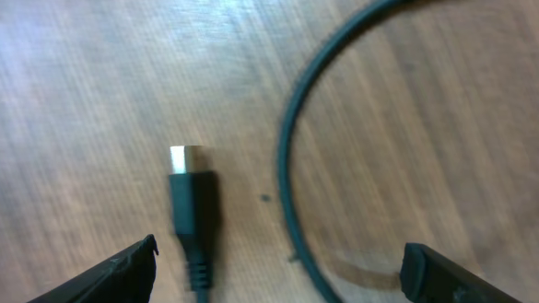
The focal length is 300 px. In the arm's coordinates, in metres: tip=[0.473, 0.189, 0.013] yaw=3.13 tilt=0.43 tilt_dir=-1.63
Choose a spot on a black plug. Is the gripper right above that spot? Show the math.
Black plug: pixel (190, 209)
Going straight down, the gripper lands at: (282, 237)
Error right in the image ≈ -0.032 m
Error up in the image ≈ 0.014 m
Image right, in the arm's axes = (cos(yaw), sin(yaw)) = (cos(3.13), sin(3.13)) = (-1.000, 0.012)
Image up, in the arm's axes = (-sin(yaw), cos(yaw)) = (-0.012, -1.000)
Move = error right × image right + error up × image up = -0.032 × (-1.000, 0.012) + 0.014 × (-0.012, -1.000) = (0.032, -0.014) m
Goal = tip + move = (0.473, 0.189) + (0.032, -0.014) = (0.505, 0.175) m
Distance to move = √(0.032² + (-0.014)²) = 0.035 m
Lined up (within 0.02 m)? 0.035 ≥ 0.02, so no
